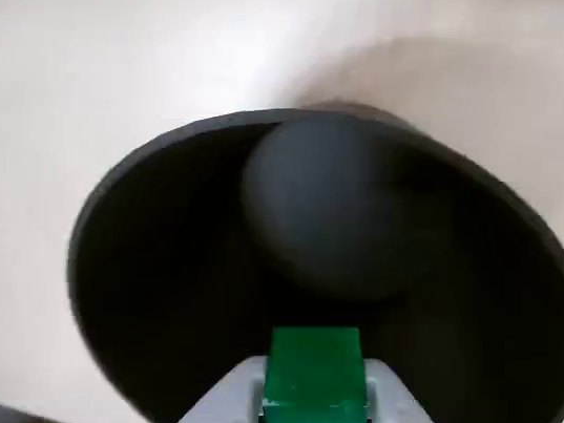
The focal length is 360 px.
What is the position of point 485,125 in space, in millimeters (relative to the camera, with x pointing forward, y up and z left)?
(145, 32, -77)

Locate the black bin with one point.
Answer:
[169,268]

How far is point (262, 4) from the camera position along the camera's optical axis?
14.5 cm

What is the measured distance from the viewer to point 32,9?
170 millimetres

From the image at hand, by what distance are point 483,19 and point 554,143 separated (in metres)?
0.053

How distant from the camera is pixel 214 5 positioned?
150mm

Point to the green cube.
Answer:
[315, 394]

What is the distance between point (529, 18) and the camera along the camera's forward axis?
0.427 ft

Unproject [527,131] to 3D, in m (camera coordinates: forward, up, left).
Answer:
(0.143, 0.030, -0.092)

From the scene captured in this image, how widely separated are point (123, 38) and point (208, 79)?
4.4cm

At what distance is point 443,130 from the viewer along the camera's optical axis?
0.489 feet

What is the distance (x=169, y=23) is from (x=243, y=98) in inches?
1.69

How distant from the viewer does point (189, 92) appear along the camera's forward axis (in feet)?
0.547

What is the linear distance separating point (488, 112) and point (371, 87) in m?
0.044

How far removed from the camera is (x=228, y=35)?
153 mm

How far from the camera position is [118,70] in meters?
0.173
